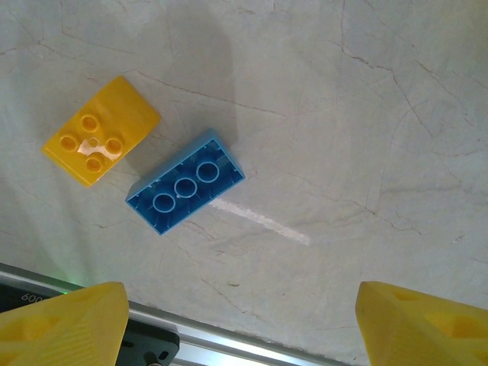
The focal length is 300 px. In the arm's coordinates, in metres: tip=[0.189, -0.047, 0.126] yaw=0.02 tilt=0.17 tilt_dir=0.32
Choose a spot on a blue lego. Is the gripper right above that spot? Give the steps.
Blue lego: pixel (203, 169)
Spot straight below the gripper: (214, 184)
Error right in the picture ≈ -0.006 m
Error up in the picture ≈ 0.008 m
Picture right, in the arm's axes = (cos(yaw), sin(yaw)) = (cos(0.02), sin(0.02)) = (1.000, 0.020)
Picture up, in the arm's axes = (-sin(yaw), cos(yaw)) = (-0.020, 1.000)
Move = error right × picture right + error up × picture up = -0.006 × (1.000, 0.020) + 0.008 × (-0.020, 1.000) = (-0.006, 0.008) m
New position = tip + move = (0.189, -0.047) + (-0.006, 0.008) = (0.183, -0.039) m
Distance to move = √((-0.006)² + 0.008²) = 0.010 m
Lined up (within 0.02 m)? 0.010 < 0.02, so yes
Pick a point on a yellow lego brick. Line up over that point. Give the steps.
Yellow lego brick: pixel (117, 118)
Spot straight below the gripper: (214, 184)
Error right in the picture ≈ -0.049 m
Error up in the picture ≈ 0.039 m
Picture right, in the arm's axes = (cos(yaw), sin(yaw)) = (cos(0.02), sin(0.02)) = (1.000, 0.020)
Picture up, in the arm's axes = (-sin(yaw), cos(yaw)) = (-0.020, 1.000)
Move = error right × picture right + error up × picture up = -0.049 × (1.000, 0.020) + 0.039 × (-0.020, 1.000) = (-0.050, 0.038) m
New position = tip + move = (0.189, -0.047) + (-0.050, 0.038) = (0.139, -0.009) m
Distance to move = √((-0.050)² + 0.038²) = 0.063 m
Lined up already (within 0.02 m)? 0.063 ≥ 0.02, so no
